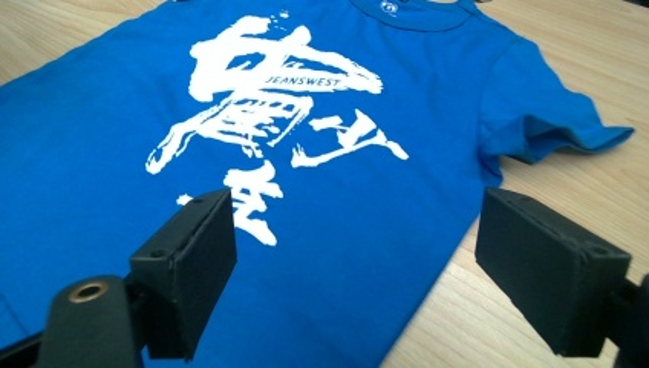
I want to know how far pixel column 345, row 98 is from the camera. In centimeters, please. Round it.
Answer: It's roughly 25 cm from the lens.
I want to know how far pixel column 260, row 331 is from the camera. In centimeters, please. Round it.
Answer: It's roughly 16 cm from the lens.
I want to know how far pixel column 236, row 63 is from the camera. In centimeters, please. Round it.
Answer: It's roughly 26 cm from the lens.
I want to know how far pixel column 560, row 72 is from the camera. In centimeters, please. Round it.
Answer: It's roughly 27 cm from the lens.
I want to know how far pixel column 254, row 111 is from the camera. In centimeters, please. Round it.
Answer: It's roughly 24 cm from the lens.
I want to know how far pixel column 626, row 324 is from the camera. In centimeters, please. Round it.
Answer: It's roughly 6 cm from the lens.
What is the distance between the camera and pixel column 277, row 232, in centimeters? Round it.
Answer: The camera is 18 cm from pixel column 277, row 232.
